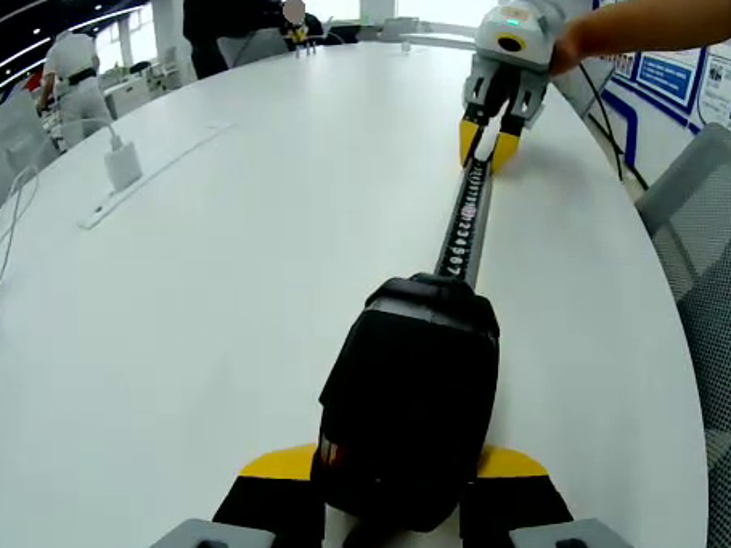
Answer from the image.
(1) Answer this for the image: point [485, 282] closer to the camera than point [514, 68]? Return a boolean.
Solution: True
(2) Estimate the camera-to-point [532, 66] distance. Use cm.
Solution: 26.0 cm
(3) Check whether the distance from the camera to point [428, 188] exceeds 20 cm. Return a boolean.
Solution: True
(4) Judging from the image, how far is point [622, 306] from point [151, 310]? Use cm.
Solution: 34.4 cm
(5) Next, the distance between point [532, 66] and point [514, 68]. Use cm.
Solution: 2.4 cm
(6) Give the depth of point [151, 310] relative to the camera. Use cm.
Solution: 20.9 cm
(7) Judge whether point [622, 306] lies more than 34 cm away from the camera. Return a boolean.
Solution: False
